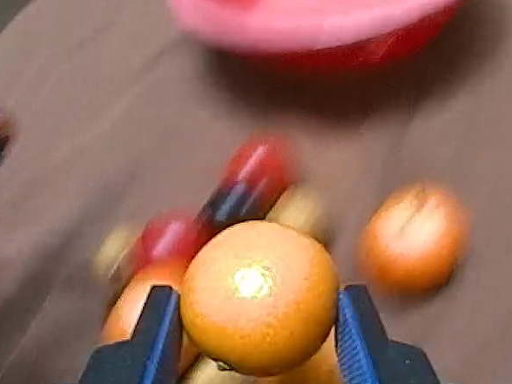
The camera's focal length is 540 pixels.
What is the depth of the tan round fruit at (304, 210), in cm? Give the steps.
Real size: about 2.4 cm
Edges: (278, 199), (329, 221)
Apparent size = sqrt((329 - 278)^2 + (221 - 199)^2) = 56 px
Depth = focal length * real size / apparent size = 540 * 2.4 / 56 = 23.1 cm
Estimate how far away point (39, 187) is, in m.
0.313
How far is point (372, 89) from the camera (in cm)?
28.2
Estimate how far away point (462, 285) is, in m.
0.198
